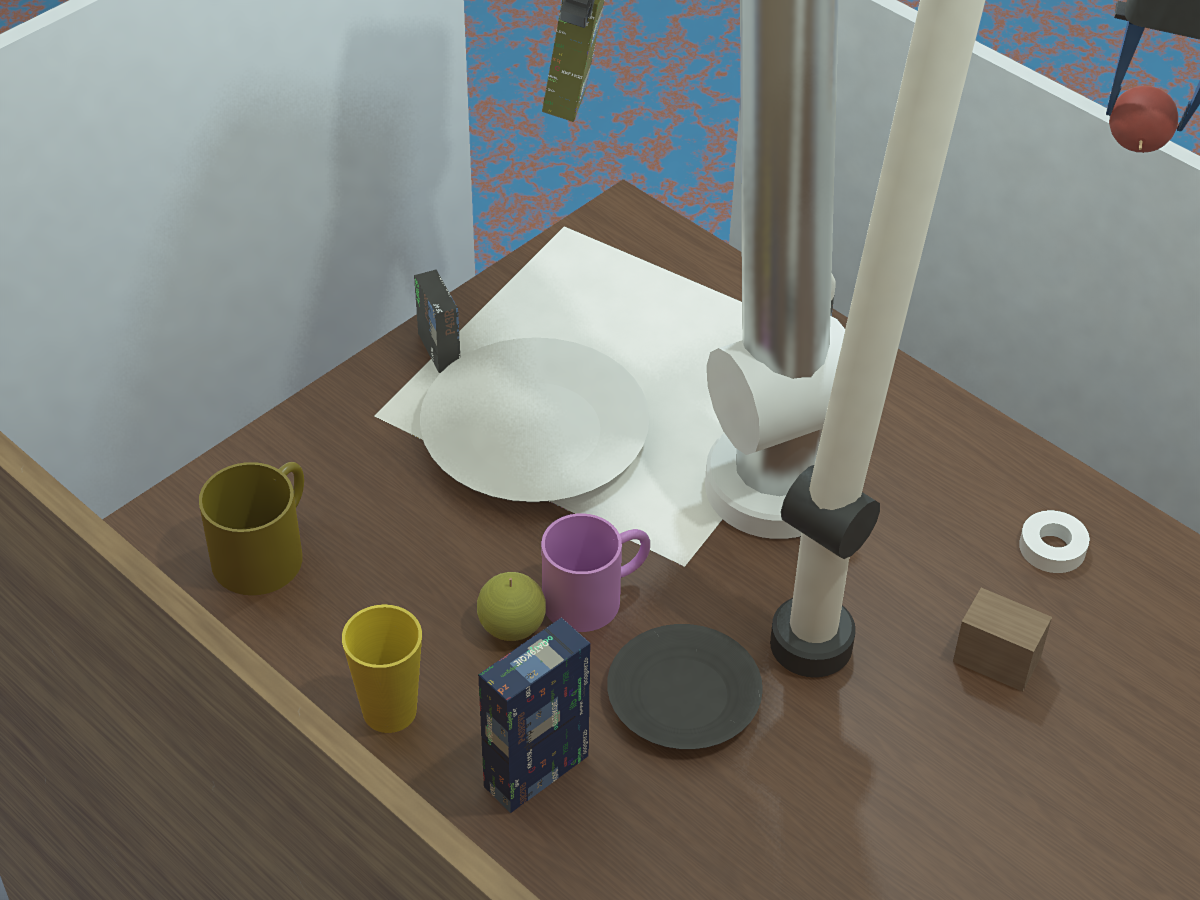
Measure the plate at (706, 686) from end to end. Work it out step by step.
Actual size ≈ 14.3 cm
Opposite edges: (607, 686), (761, 686)
Size in the image = 761 - 607 = 154 px
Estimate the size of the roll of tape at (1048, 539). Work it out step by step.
Actual size ≈ 6.4 cm
Opposite edges: (1022, 532), (1086, 550)
Size in the image = √((1086 - 1022)² + (550 - 532)²) = 66 px
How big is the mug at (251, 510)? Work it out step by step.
Actual size ≈ 12.7 cm
Opposite edges: (251, 462), (251, 594)
Size in the image = 594 - 462 = 132 px
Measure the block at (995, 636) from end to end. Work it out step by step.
Actual size ≈ 7.7 cm
Opposite edges: (962, 623), (1040, 655)
Size in the image = √((1040 - 962)² + (655 - 623)²) = 84 px
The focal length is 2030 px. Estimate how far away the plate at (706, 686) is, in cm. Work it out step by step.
Distance from the camera = focal length × actual size / size in the image = 2030 × 14.3 / 154 = 188.5 cm
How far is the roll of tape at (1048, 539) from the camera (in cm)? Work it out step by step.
Distance from the camera = focal length × actual size / size in the image = 2030 × 6.4 / 66 = 196.8 cm
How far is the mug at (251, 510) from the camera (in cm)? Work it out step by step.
Distance from the camera = focal length × actual size / size in the image = 2030 × 12.7 / 132 = 195.3 cm
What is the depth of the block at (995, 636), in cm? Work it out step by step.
Distance from the camera = focal length × actual size / size in the image = 2030 × 7.7 / 84 = 186.1 cm
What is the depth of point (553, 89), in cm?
222.8
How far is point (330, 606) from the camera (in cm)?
196.3
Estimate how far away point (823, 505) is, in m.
1.76
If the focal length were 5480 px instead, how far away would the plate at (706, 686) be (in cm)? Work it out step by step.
Distance from the camera = focal length × actual size / size in the image = 5480 × 14.3 / 154 = 508.9 cm
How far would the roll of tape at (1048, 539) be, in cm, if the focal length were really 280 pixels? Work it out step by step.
Distance from the camera = focal length × actual size / size in the image = 280 × 6.4 / 66 = 27.2 cm
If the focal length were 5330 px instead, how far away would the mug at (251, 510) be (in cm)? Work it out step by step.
Distance from the camera = focal length × actual size / size in the image = 5330 × 12.7 / 132 = 512.8 cm
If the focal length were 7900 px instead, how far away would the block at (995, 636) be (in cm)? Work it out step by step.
Distance from the camera = focal length × actual size / size in the image = 7900 × 7.7 / 84 = 724.2 cm
